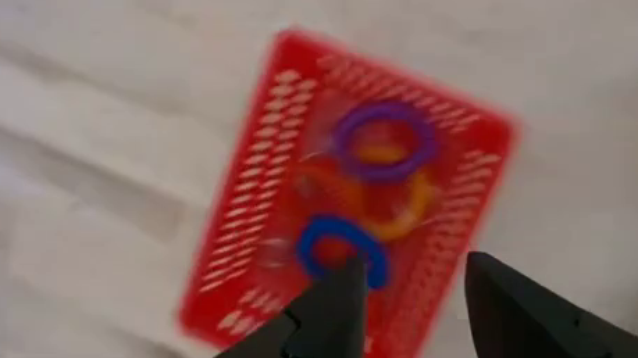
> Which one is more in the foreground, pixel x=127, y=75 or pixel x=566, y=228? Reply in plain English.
Weighing pixel x=127, y=75 against pixel x=566, y=228 for camera distance, the nearer is pixel x=566, y=228.
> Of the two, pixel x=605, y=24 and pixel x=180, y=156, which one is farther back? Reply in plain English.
For pixel x=605, y=24 versus pixel x=180, y=156, the deeper object is pixel x=180, y=156.
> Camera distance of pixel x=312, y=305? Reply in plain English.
As far as I can tell, pixel x=312, y=305 is 0.075 meters from the camera.
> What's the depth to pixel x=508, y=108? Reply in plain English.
The camera's distance to pixel x=508, y=108 comes out to 0.233 meters.
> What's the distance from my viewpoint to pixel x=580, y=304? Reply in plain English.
Pixel x=580, y=304 has a depth from the camera of 0.234 meters.
